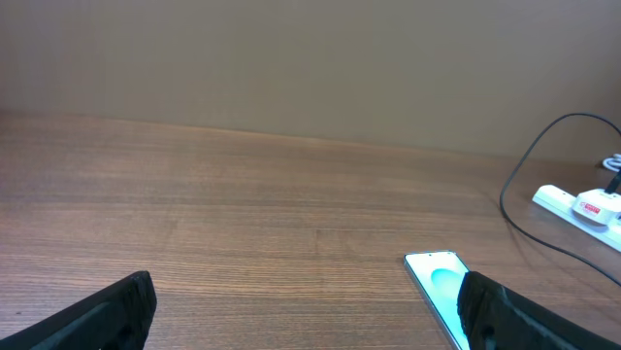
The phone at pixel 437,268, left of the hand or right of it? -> right
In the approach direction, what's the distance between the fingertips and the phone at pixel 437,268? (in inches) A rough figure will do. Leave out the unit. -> 8
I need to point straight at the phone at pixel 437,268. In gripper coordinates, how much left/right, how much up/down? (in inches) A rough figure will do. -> right: 6, then down: 7
